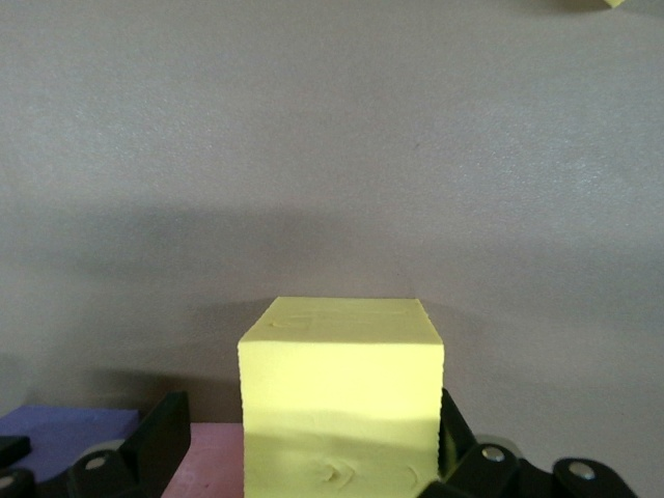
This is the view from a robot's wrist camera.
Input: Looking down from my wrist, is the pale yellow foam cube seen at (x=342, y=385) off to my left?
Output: No
